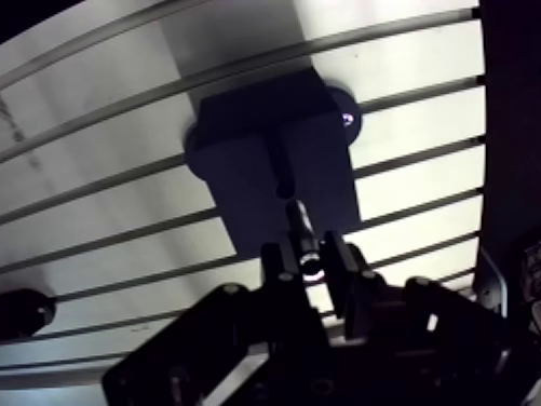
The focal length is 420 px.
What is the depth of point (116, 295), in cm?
36.3
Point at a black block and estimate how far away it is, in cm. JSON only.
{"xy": [244, 162], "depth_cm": 20.4}
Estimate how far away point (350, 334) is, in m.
0.135
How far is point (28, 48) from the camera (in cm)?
22.8
